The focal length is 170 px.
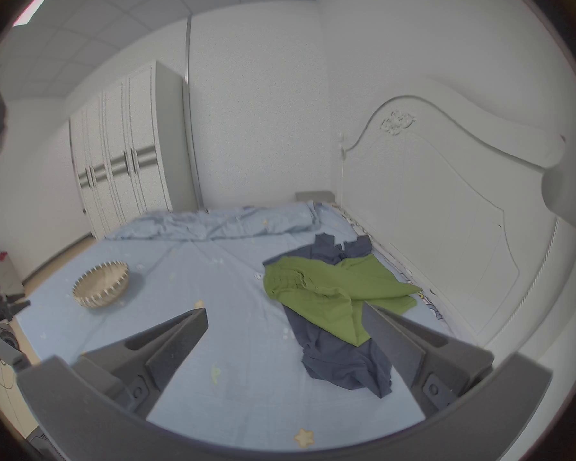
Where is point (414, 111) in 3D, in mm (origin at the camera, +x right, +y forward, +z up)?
(435, 403, 397)

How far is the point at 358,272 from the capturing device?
0.539 metres

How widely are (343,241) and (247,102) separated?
5.546 feet

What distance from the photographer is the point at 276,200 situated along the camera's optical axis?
6.152 feet

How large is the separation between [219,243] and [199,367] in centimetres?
61.7

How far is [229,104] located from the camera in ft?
4.715

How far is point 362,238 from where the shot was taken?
763mm

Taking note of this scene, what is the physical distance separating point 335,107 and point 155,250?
173.9 centimetres

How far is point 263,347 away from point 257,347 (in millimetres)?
14

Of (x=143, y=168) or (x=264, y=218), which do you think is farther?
(x=143, y=168)

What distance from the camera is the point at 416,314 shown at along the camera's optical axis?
1.234ft

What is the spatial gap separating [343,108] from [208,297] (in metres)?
1.457

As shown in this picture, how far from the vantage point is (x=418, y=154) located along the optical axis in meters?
0.443

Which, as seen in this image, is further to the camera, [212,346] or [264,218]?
[264,218]

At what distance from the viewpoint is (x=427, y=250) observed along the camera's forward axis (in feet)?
1.484

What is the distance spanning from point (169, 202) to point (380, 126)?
67.63 inches

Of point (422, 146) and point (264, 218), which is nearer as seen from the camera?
point (422, 146)

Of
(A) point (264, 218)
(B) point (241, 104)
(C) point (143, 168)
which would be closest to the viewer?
(A) point (264, 218)

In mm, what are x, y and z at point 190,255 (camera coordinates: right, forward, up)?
(-464, 720, -121)

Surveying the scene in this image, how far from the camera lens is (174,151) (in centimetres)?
134.9

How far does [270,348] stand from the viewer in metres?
0.341

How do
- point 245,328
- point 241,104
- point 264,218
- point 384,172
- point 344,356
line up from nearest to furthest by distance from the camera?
point 344,356 < point 245,328 < point 384,172 < point 264,218 < point 241,104

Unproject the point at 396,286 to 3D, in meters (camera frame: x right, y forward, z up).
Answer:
(0.327, 0.435, -0.168)
